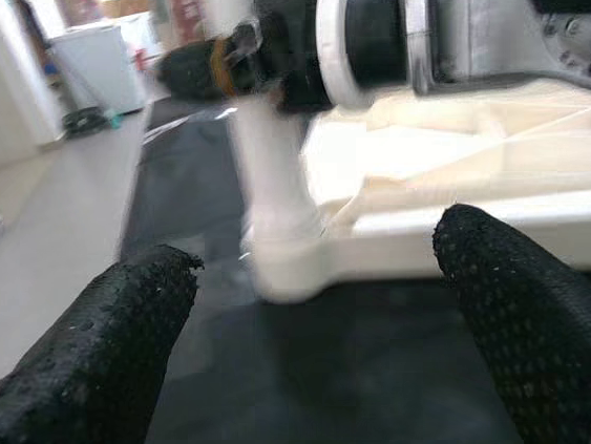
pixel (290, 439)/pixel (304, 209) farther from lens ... Pixel (304, 209).
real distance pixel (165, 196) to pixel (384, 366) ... 12 inches.
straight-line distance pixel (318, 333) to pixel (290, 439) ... 3 inches.
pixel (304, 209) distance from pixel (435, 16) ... 5 inches.
